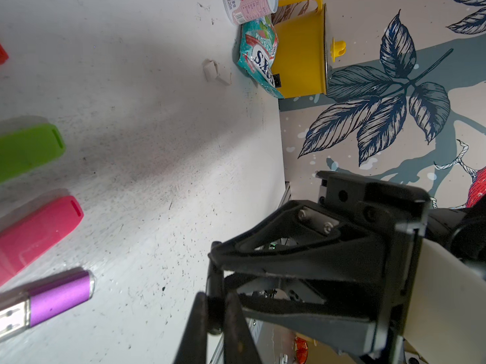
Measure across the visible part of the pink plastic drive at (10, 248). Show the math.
Real size ~ 1.9 cm
Opposite edges: (0, 232), (24, 268)
Apparent size = sqrt((24 - 0)**2 + (268 - 232)**2) = 43 px
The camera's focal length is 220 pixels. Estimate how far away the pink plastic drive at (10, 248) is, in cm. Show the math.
Distance = focal length * real size / apparent size = 220 * 1.9 / 43 = 9.7 cm
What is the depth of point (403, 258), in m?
0.11
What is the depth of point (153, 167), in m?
0.20
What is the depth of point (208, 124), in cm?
28.1
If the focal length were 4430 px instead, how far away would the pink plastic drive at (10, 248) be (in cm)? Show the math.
Distance = focal length * real size / apparent size = 4430 * 1.9 / 43 = 195.7 cm
